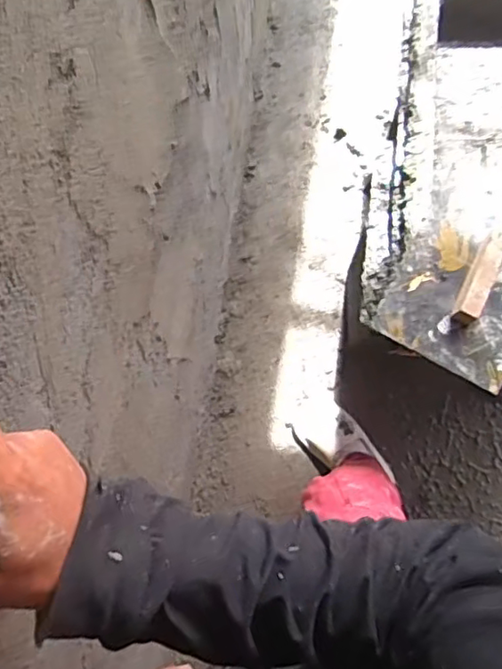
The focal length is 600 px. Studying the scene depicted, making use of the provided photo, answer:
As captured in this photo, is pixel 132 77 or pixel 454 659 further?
pixel 132 77

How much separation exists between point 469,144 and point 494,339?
40.7 cm

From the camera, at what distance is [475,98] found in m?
1.154

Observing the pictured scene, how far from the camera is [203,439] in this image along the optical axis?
56.95 inches

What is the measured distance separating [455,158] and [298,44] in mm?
773

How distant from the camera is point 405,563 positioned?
39.7 cm

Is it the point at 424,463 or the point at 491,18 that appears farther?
the point at 424,463

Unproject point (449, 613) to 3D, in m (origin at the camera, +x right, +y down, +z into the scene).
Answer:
(0.119, 0.167, 0.367)

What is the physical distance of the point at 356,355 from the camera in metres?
1.512

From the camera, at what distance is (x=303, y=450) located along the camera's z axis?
146.2cm

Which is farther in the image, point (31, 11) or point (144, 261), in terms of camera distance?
point (144, 261)

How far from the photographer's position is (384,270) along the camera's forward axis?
3.438 ft

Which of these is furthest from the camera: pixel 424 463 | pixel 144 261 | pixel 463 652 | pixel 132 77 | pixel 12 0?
pixel 424 463

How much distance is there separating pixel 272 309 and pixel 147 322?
0.758 m

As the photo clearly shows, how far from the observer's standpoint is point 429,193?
100.5cm

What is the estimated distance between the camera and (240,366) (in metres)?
1.531

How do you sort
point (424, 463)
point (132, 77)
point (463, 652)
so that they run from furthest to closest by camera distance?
1. point (424, 463)
2. point (132, 77)
3. point (463, 652)

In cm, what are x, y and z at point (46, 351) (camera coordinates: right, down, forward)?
(-17.0, 1.4, 51.4)

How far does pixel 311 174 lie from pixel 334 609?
53.96 inches

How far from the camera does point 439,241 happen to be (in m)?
0.996

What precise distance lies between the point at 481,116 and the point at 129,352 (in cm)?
83.3

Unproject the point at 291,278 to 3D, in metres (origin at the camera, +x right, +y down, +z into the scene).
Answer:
(0.107, -0.149, 1.566)

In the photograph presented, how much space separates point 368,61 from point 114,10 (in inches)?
50.69
